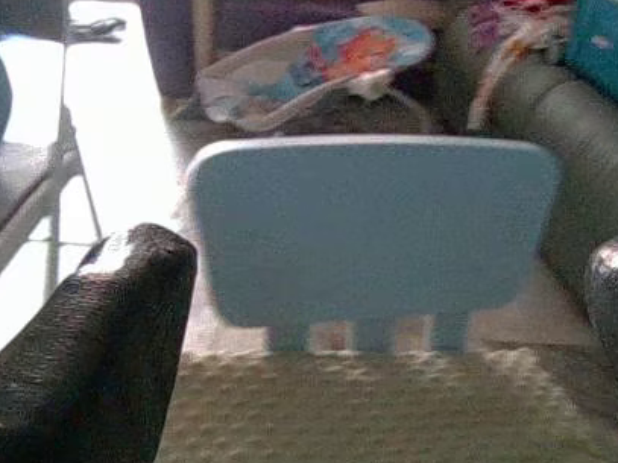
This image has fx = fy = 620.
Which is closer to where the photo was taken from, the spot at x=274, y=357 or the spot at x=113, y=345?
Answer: spot at x=113, y=345
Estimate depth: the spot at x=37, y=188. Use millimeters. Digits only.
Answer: 853
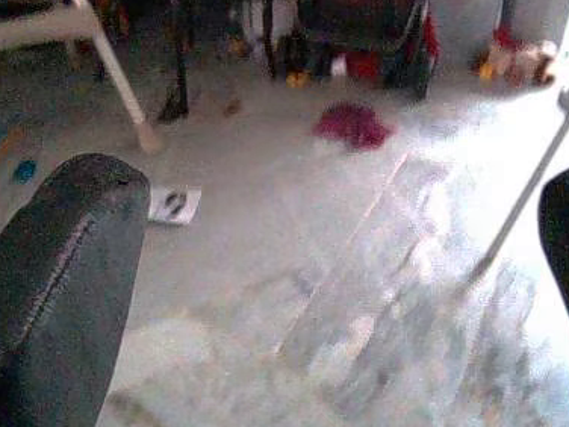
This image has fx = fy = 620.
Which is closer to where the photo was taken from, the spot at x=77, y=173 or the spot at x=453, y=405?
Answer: spot at x=77, y=173
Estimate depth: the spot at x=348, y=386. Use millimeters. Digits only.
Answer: 1038
